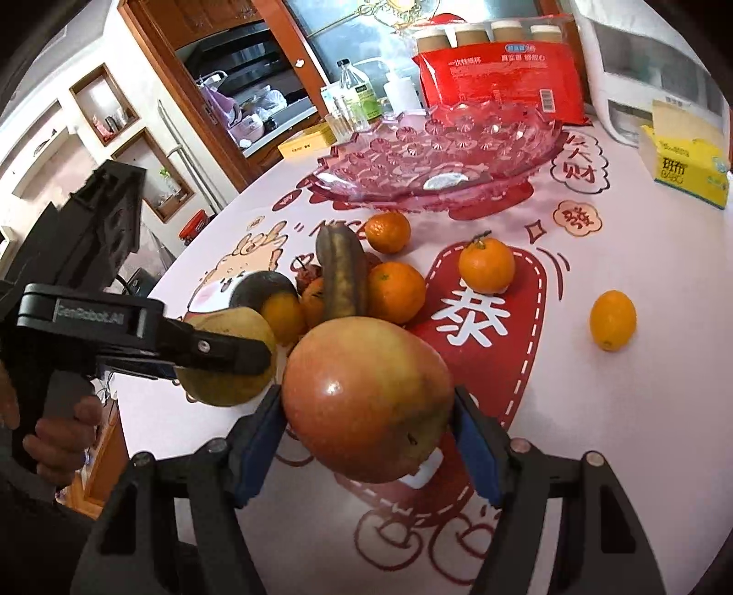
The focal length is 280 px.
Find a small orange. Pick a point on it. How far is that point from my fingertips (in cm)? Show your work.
Where the fingertips would meet: pixel (369, 392), depth ≈ 12.9 cm
Small orange: pixel (388, 232), depth ≈ 22.8 cm
Forward = object depth - fingertip depth = 22.8 - 12.9 = 9.9 cm
Right of the fingertips ≈ 1.6 cm
Down from the fingertips ≈ -10.6 cm
Distance = √(forward² + right² + down²) = √(9.9² + 1.6² + (-10.6)²) = 14.6 cm
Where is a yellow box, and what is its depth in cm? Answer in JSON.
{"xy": [316, 137], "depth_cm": 58.4}
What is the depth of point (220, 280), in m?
0.368
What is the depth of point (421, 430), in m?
0.087
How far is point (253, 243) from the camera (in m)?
0.393
